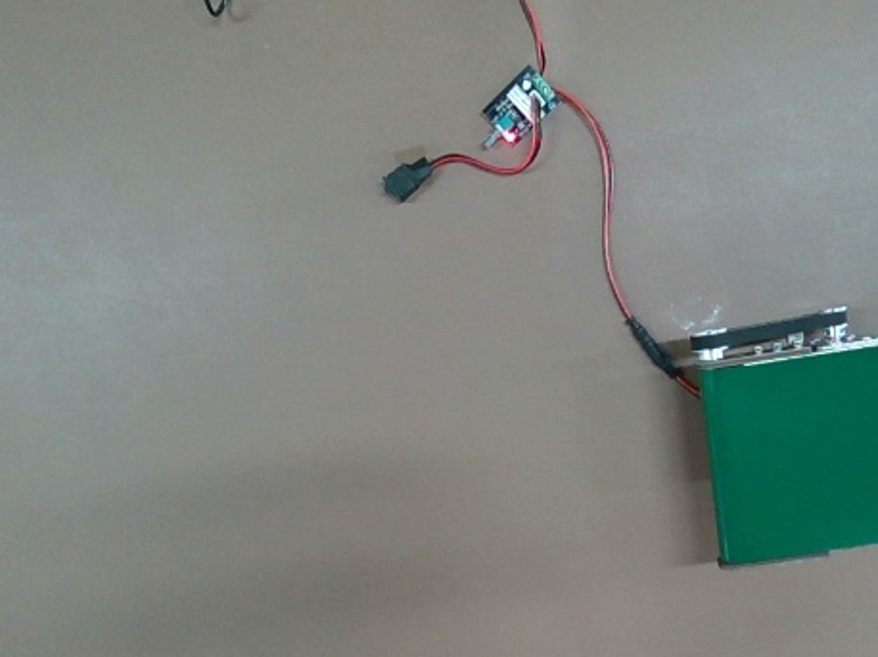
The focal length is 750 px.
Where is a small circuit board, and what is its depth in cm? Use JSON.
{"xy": [530, 96], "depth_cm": 55.3}
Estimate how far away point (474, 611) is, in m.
0.641
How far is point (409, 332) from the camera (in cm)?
59.6
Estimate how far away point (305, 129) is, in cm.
56.8
